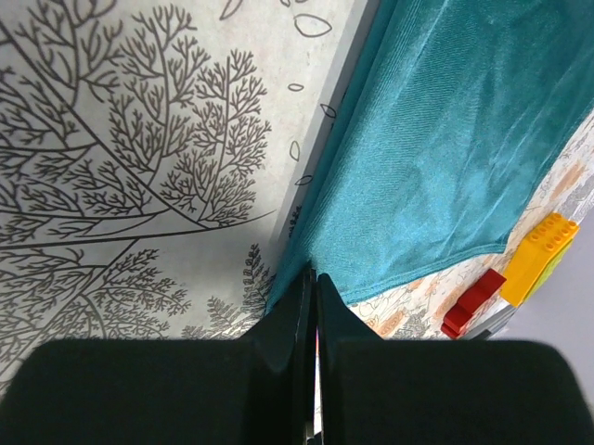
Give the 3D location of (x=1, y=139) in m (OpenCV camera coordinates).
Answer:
(-0.047, -0.013, 0.065)

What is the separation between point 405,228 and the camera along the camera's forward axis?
178 millimetres

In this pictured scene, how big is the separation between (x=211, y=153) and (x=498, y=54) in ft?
0.39

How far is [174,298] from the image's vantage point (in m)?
0.11

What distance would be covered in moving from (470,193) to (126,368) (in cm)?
20.2

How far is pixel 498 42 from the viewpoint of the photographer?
142 mm

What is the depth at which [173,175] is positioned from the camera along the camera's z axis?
0.09 meters

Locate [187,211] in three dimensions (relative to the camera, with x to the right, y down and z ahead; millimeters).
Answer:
(-26, -3, 98)

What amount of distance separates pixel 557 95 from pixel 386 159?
0.14 metres

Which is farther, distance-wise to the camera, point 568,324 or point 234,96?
point 568,324

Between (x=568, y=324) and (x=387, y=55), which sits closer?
(x=387, y=55)

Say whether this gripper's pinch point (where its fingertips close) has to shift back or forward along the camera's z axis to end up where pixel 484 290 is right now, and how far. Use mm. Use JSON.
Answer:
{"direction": "forward", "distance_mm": 217}

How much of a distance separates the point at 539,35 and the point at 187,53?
152mm

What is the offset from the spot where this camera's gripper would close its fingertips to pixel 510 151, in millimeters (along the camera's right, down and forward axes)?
(108, -59, 59)

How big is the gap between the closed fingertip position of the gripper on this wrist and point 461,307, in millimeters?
266

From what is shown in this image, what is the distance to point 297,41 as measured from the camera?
0.293 ft

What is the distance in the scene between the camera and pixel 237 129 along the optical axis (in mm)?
93

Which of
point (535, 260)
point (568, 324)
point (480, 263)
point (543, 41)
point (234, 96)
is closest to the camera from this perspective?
point (234, 96)

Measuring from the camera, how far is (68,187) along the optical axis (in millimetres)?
76

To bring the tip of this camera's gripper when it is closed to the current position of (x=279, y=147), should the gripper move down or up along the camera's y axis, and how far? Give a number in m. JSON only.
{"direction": "up", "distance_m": 0.040}

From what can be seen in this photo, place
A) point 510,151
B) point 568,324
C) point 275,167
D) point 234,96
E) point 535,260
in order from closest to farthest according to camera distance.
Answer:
point 234,96 < point 275,167 < point 510,151 < point 535,260 < point 568,324

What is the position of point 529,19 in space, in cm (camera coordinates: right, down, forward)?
(8.9, -7.8, 14.7)

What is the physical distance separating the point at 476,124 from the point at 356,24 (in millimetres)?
93

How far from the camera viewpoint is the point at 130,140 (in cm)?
7.9

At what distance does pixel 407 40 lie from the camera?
4.19 inches

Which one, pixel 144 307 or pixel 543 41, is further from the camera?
pixel 543 41

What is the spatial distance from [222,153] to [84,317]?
0.05 metres
